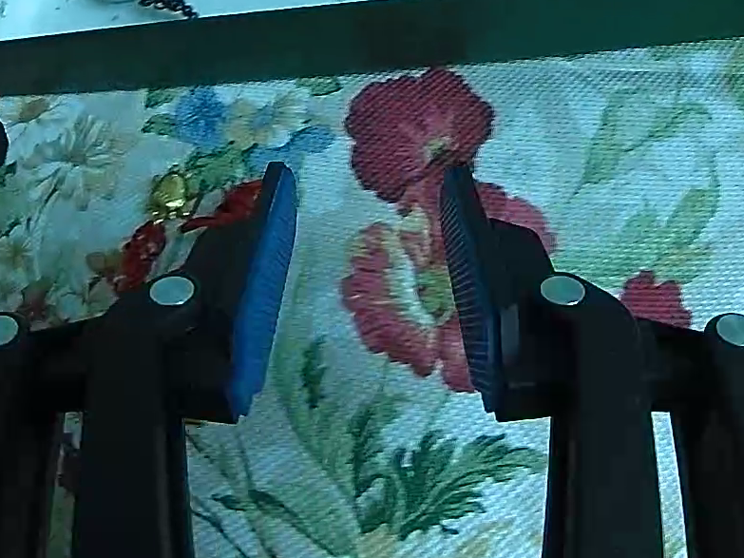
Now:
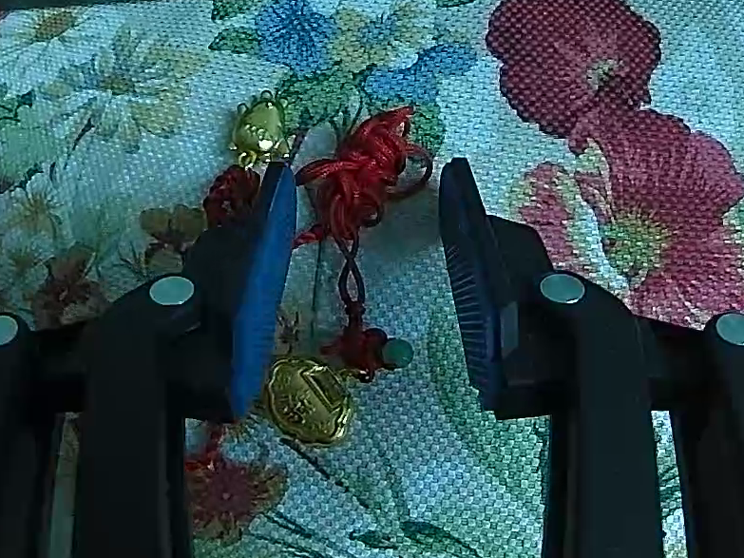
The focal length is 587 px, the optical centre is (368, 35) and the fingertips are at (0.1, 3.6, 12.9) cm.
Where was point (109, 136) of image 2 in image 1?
[68, 197]
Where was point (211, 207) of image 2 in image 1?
[131, 253]
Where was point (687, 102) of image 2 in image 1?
[509, 171]
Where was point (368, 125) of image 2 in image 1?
[243, 193]
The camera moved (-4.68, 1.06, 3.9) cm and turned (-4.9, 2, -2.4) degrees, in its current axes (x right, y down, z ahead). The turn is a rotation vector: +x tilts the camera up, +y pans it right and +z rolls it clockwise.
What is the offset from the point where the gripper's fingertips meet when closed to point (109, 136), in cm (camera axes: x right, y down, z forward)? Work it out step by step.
Same point in image 1: (68, 197)
Lens distortion: too large to triangulate
Depth ≈ 15.2 cm
Right of the camera ≈ -7.3 cm
Down from the camera ≈ 2.8 cm
From the fingertips = (right, down, depth) - fingertips = (-7.3, 2.8, 15.2) - (0.1, 3.6, 12.9) = (-7.4, -0.8, 2.3) cm
Would closing now pinch that exact spot? no
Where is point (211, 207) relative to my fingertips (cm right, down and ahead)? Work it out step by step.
Same point in image 1: (131, 253)
Lens distortion: too large to triangulate
Depth ≈ 12.9 cm
Right of the camera ≈ -3.7 cm
Down from the camera ≈ 4.0 cm
From the fingertips = (right, down, depth) - fingertips = (-3.7, 4.0, 12.9) - (0.1, 3.6, 12.9) = (-3.8, 0.4, 0.0) cm
Would closing now pinch that exact spot? maybe
